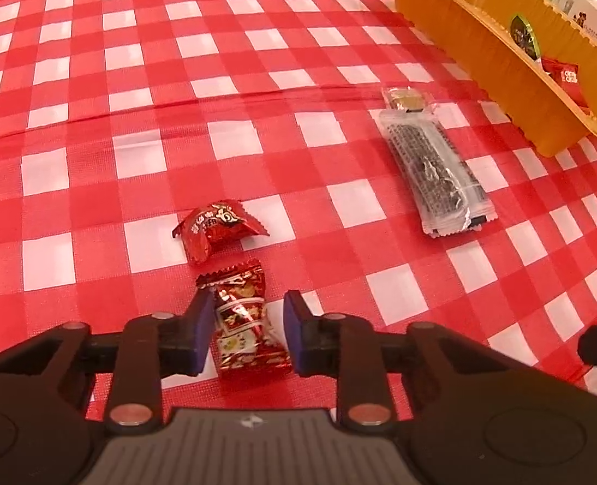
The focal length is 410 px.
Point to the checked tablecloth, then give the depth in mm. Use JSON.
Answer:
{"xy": [98, 83], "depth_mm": 234}

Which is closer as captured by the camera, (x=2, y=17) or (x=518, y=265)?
(x=518, y=265)

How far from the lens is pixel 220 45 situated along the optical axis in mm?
275

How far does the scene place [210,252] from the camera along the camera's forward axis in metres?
0.19

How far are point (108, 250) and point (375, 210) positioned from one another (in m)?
0.14

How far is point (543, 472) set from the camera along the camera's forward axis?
4.6 centimetres

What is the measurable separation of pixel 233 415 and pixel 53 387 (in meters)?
0.03

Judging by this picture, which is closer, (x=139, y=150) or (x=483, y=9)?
(x=139, y=150)

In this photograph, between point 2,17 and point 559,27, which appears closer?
point 2,17

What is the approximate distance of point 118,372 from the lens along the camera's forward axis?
0.233ft

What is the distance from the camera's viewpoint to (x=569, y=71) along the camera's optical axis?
32.5 cm

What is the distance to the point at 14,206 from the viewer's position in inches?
7.03

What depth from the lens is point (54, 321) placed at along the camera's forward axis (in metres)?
0.16

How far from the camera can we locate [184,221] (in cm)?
18.9

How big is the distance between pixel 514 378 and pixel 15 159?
251mm

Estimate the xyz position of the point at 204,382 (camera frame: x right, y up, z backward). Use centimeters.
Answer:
(-3.9, -6.2, -16.6)

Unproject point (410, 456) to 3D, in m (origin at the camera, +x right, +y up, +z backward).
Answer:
(0.018, -0.033, -0.055)

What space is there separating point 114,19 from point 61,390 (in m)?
0.32
